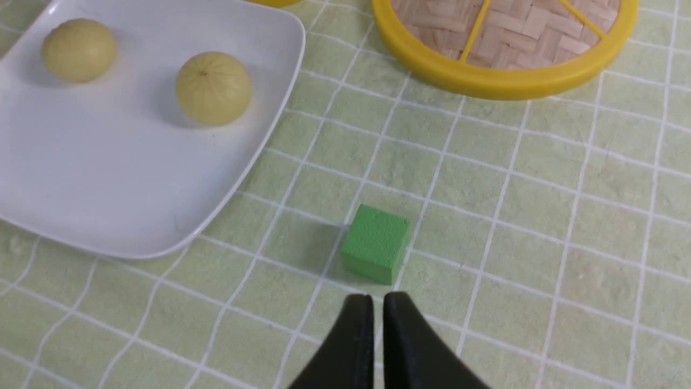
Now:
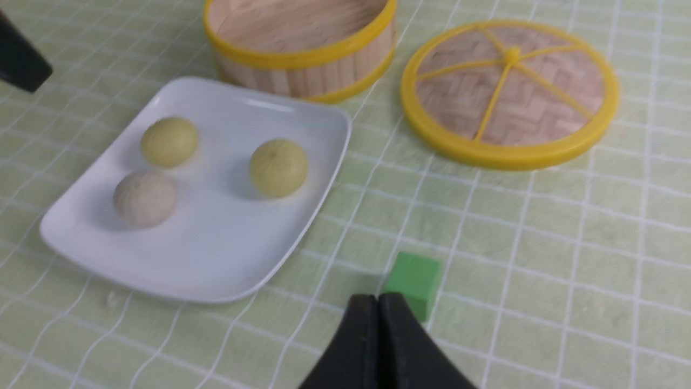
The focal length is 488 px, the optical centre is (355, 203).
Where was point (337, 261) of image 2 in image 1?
[287, 208]
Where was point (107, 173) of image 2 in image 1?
[5, 86]
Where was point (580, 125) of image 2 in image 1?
[590, 45]
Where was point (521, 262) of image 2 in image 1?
[508, 215]
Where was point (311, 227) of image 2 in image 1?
[257, 166]
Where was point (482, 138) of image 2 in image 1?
[469, 58]
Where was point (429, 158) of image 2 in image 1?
[404, 80]
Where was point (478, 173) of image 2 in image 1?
[462, 102]
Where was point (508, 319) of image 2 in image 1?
[489, 285]
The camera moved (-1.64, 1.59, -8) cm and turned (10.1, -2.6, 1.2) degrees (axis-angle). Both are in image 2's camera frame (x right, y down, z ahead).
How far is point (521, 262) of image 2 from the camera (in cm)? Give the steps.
In image 1: (508, 215)
Lens distortion: small
Corrected for the turn = (508, 215) rotated by (-10.1, 2.6, -1.2) degrees = (537, 300)
Disparity in y = 300 - 262 = 38 px
Pixels from centre = 300 - 203 = 97 px
Depth = (focal length * move down - pixels from centre * move ahead) / disparity = (488 * 1.59 - 97 * (-8)) / 38 = (775.92 - (-776)) / 38 = 1551.92 / 38 = 40.8 cm
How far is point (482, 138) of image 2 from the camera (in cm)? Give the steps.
In image 1: (469, 58)
Lens distortion: small
Corrected for the turn = (469, 58) rotated by (-10.1, 2.6, -1.2) degrees = (486, 144)
Disparity in y = 144 - 138 = 6 px, too small to triangulate
Estimated depth: about 46.9 cm
